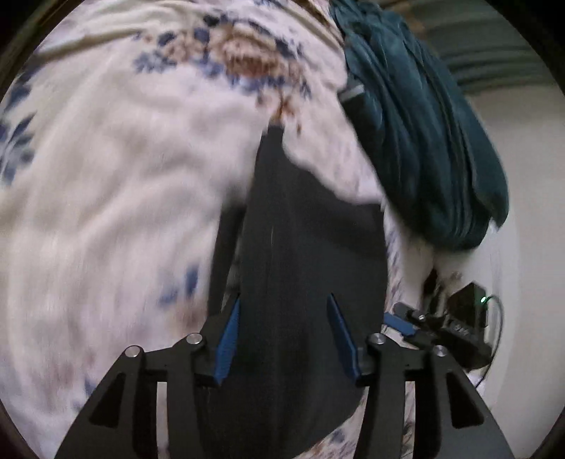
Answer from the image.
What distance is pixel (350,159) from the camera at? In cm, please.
Looking through the camera, pixel (350,159) is about 31.0 cm away.
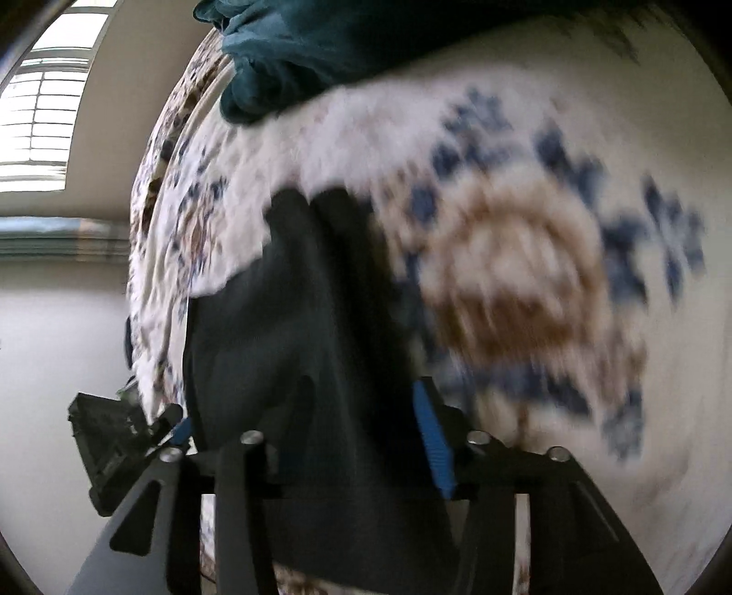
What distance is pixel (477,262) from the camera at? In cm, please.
Looking through the camera, pixel (477,262) is about 13.9 cm away.
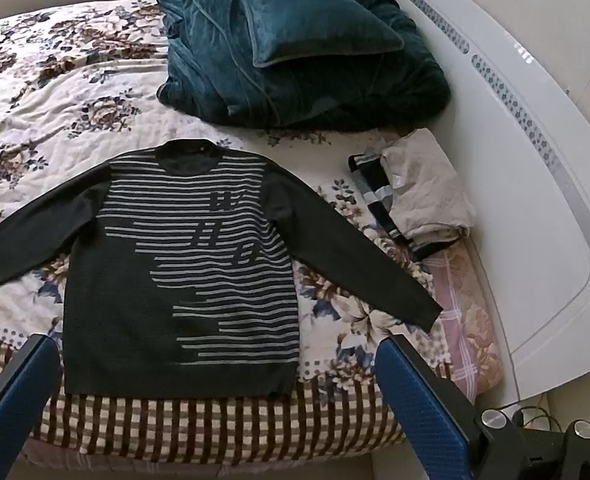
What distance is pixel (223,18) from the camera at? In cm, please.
Looking through the camera, pixel (223,18) is about 99.4 cm away.
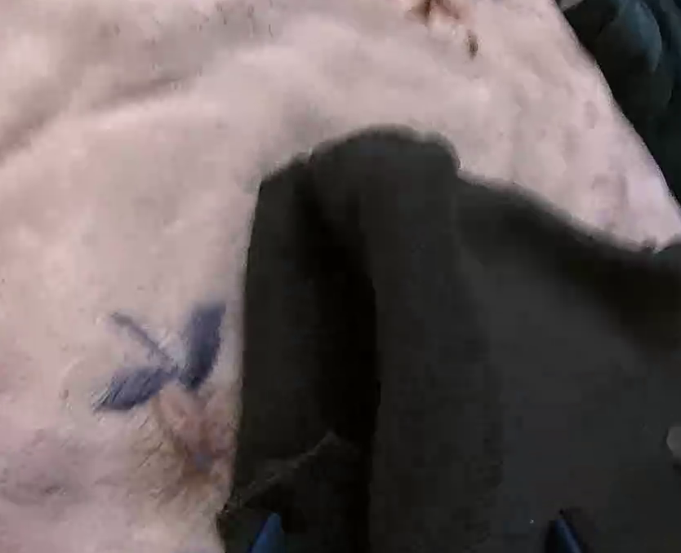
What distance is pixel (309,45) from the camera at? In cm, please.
Looking through the camera, pixel (309,45) is about 16.9 cm away.
